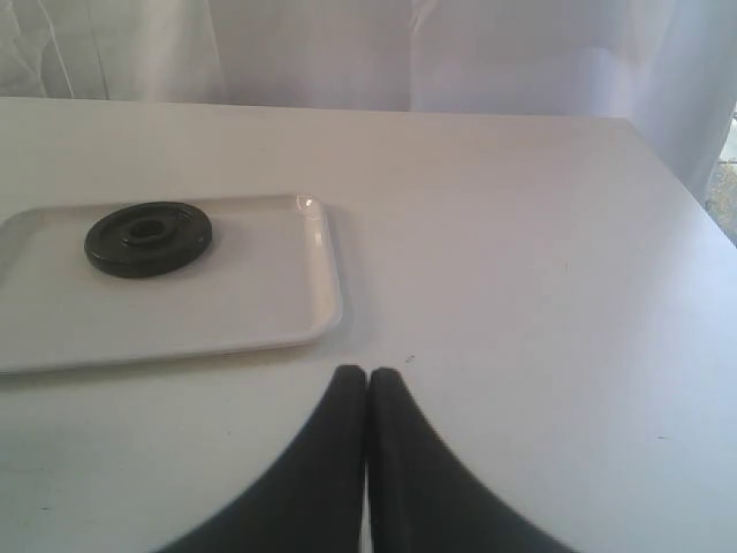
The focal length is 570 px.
Operator: What left-right shift would put the TCP in line with the tray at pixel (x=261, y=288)? Reply in plain English.
Robot: The side-to-side move that centers the gripper on the tray is 0.073m left.
Operator: Camera-to-tray range? Reply in plain English.
Robot: The image puts the tray at a depth of 0.418m.
